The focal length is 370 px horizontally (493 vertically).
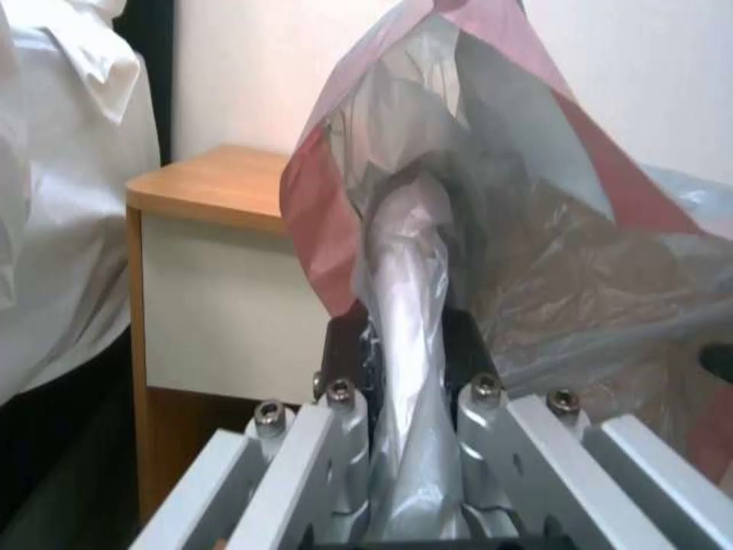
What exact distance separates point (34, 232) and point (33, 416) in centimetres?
15.3

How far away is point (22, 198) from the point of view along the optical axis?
0.211 metres

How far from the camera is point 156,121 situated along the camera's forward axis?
1.938 ft

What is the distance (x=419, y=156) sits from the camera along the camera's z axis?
12.7cm

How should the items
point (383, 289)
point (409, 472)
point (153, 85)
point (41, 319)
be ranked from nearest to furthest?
1. point (409, 472)
2. point (383, 289)
3. point (41, 319)
4. point (153, 85)

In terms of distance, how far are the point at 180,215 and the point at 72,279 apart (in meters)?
0.122

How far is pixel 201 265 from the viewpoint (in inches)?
14.62

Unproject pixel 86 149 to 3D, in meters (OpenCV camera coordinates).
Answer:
(-0.286, -0.101, 0.377)

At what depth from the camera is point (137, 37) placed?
0.533m

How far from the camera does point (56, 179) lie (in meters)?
0.341

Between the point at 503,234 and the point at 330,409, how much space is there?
3.51 inches

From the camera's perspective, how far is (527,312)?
153 mm

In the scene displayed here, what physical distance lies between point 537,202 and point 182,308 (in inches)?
14.03

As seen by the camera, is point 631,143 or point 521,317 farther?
point 631,143

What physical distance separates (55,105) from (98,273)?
0.135m

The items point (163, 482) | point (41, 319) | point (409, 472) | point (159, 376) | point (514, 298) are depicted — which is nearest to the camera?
point (409, 472)

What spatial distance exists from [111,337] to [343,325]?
410 millimetres

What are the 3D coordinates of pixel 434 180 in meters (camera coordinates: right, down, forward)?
(0.024, -0.026, 0.127)

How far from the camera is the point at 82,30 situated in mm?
367

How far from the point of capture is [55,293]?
1.106 ft

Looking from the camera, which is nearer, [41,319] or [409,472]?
[409,472]

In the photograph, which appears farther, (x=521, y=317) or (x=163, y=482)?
(x=163, y=482)

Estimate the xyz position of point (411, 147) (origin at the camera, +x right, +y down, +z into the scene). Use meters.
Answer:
(0.015, -0.034, 0.126)
